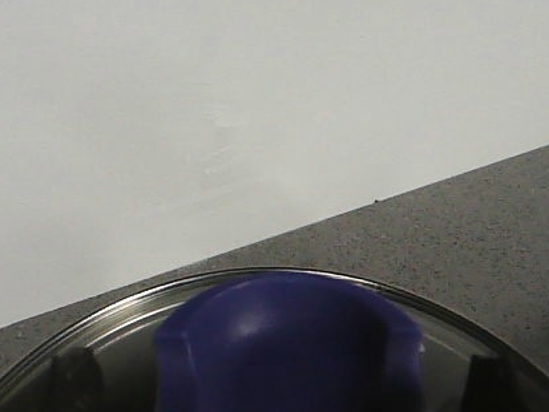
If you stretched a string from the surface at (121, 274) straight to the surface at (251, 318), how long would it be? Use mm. About 300 mm.
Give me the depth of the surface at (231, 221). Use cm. About 45.5 cm.
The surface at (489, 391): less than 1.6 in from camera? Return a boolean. False
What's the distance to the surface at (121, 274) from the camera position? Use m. About 0.429 m.
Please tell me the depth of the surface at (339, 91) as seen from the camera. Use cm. About 44.5 cm.
